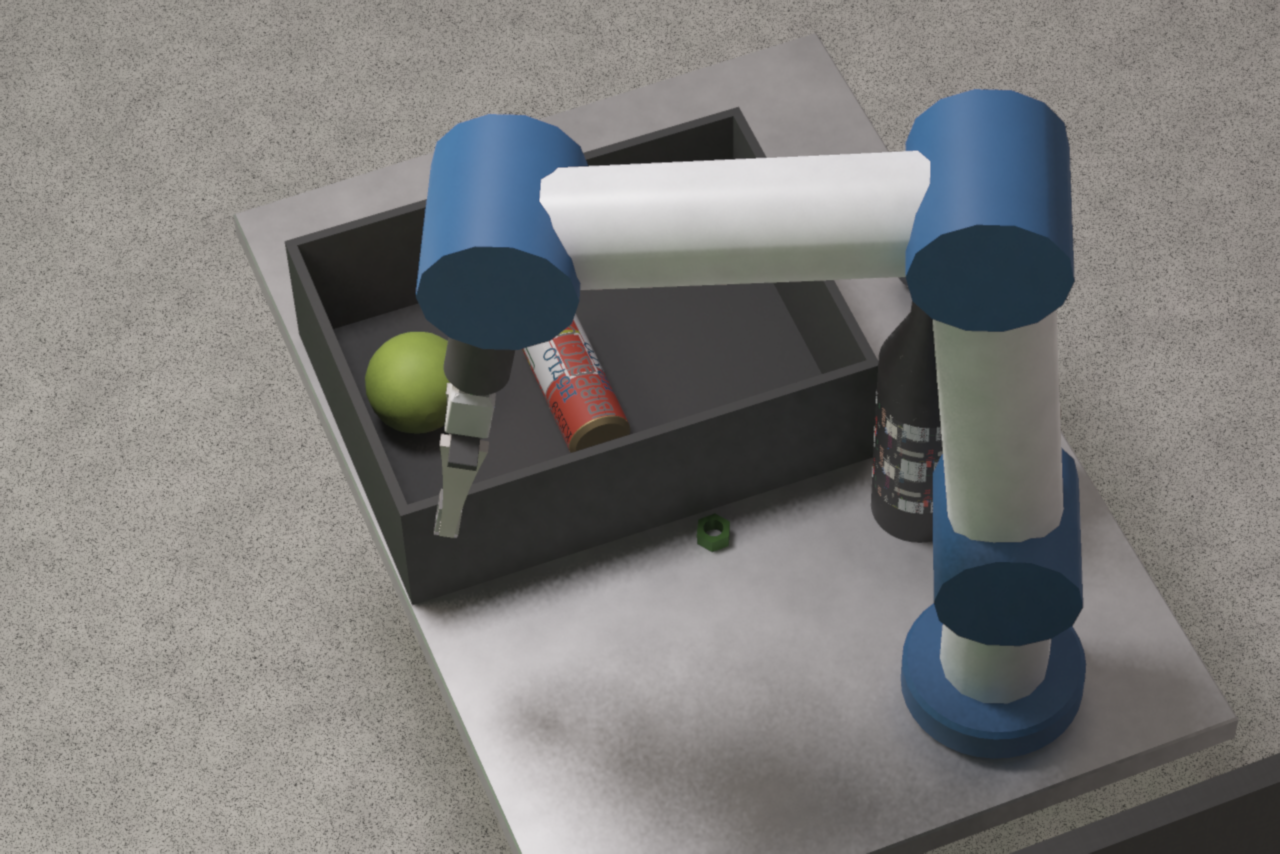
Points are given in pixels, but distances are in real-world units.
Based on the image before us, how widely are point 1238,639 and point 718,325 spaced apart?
2.814 feet

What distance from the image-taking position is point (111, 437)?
3.695 meters

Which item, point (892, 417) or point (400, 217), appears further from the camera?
point (400, 217)

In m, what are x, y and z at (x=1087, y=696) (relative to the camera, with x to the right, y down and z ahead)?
(0.347, 0.209, 2.681)

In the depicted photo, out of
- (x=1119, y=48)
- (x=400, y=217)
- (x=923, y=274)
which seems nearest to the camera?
(x=923, y=274)

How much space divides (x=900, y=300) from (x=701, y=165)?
2.234ft

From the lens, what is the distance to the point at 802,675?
106.22 inches

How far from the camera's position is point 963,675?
2.623 m

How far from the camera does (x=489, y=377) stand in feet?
7.867

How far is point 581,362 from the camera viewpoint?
9.265 feet

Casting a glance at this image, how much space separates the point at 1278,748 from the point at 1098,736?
0.821 m

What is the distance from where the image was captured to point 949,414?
7.834 feet

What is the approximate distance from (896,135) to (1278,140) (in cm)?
43.2

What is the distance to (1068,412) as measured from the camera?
3689 millimetres

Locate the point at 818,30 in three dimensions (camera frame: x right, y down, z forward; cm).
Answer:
(20.9, -46.3, 404.3)

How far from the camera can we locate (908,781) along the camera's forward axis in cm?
263.7

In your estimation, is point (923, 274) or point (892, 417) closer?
point (923, 274)
